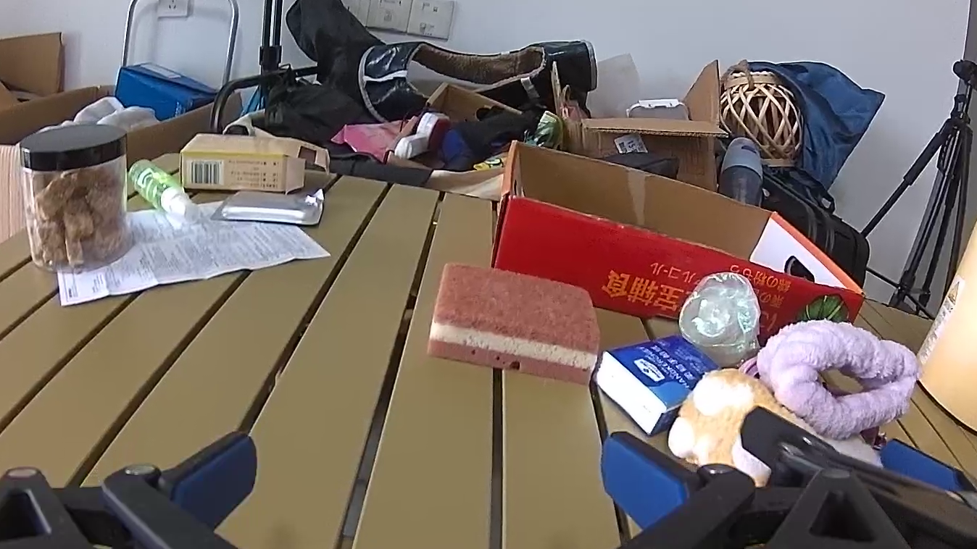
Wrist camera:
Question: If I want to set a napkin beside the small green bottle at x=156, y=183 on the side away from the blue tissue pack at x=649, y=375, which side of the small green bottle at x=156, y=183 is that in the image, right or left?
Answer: Left.

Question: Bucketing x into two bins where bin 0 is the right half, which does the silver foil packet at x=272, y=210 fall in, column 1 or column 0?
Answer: Column 1.

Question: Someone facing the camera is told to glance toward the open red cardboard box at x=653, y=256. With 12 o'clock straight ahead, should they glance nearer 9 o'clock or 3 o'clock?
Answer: 9 o'clock.

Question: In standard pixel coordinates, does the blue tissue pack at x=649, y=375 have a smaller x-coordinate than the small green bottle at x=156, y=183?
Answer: No.

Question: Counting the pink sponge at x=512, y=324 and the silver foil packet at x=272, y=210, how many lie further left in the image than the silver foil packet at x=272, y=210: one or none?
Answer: None.

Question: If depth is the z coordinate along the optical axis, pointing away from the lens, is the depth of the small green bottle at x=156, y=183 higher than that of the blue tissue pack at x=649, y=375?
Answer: Yes.

